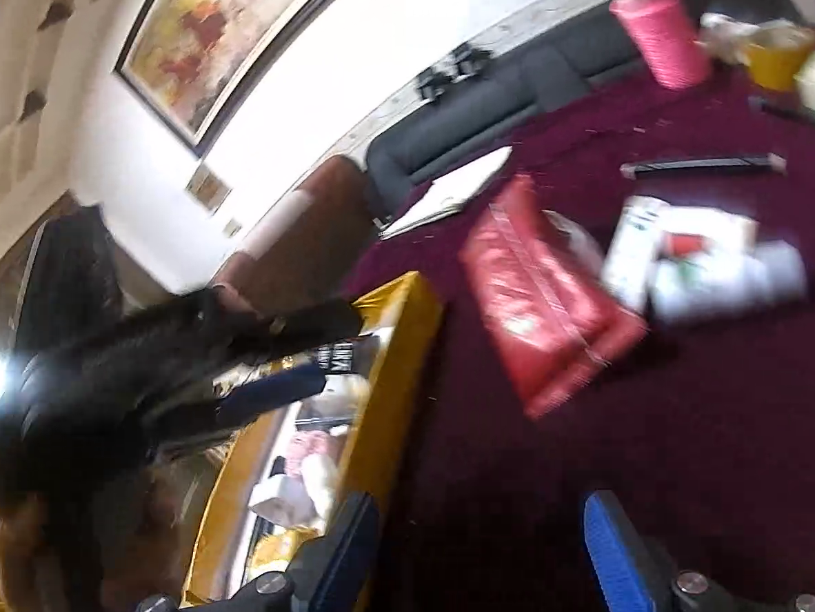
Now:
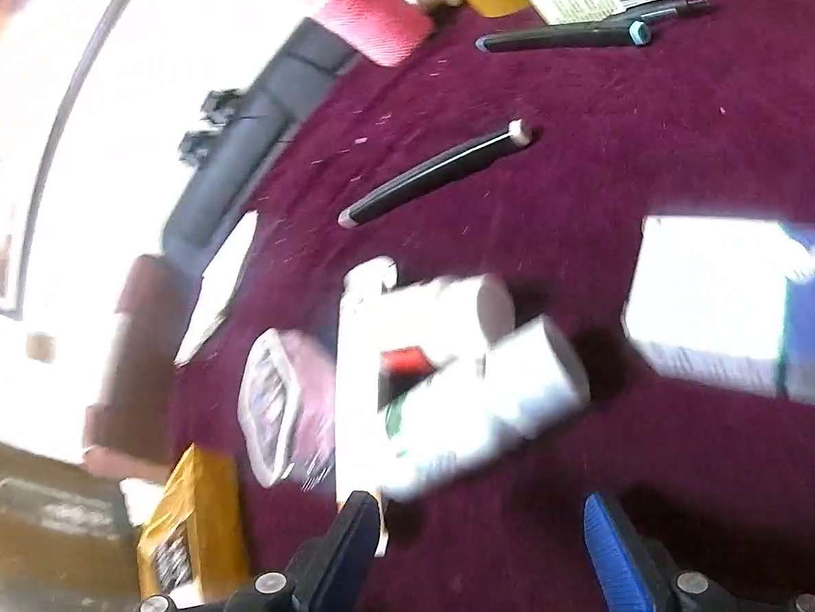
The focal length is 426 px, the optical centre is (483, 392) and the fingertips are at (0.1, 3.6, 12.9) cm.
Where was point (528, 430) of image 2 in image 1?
[771, 300]
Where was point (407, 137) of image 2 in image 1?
[684, 140]
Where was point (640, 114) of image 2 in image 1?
out of view
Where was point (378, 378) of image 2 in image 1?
[662, 245]
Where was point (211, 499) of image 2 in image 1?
[418, 314]
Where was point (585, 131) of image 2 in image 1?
out of view
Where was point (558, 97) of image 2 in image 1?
[803, 153]
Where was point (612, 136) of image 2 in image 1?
out of view
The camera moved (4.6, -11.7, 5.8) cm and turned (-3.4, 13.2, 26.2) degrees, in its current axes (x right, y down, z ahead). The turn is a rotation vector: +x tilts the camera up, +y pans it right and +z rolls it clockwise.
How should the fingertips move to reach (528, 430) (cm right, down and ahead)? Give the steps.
Match in image 1: (771, 300)
Lens distortion: too large to triangulate
Depth ≈ 12.3 cm
Right of the camera = (x − centre x) × depth ÷ focal length = (528 − 483) × 12.3 ÷ 426 = 1.3 cm
Down from the camera = (y − centre y) × depth ÷ focal length = (430 − 392) × 12.3 ÷ 426 = 1.1 cm
Offset = (right, down, depth) − fingertips = (1.3, 1.1, 12.3) − (0.1, 3.6, 12.9) = (1.2, -2.5, -0.6) cm
Between the fingers? no
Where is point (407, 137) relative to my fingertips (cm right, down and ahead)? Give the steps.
Match in image 1: (684, 140)
Lens distortion: too large to triangulate
Depth ≈ 26.8 cm
Right of the camera ≈ -5.6 cm
Down from the camera ≈ -18.7 cm
Offset = (right, down, depth) − fingertips = (-5.6, -18.7, 26.8) − (0.1, 3.6, 12.9) = (-5.7, -22.3, 13.9) cm
Between the fingers? no
